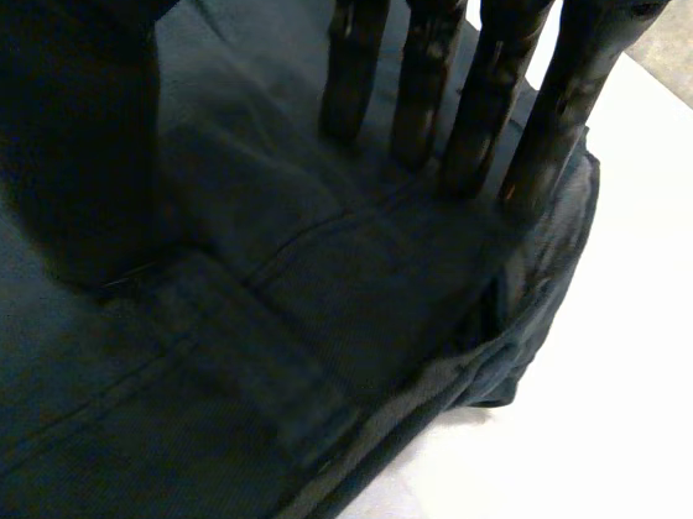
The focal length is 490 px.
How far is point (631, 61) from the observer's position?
53.0cm

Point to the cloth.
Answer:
(271, 334)

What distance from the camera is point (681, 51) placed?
19.81 inches

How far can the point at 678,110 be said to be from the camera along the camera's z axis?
478 mm

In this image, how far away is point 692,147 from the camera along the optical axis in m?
0.42

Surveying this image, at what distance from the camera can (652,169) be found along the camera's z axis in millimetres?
352

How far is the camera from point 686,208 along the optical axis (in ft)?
1.09

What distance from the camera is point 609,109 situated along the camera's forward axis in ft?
1.29

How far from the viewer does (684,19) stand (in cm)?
49.3

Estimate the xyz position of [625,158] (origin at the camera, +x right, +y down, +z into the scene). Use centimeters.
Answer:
(19.9, -7.2, 34.2)
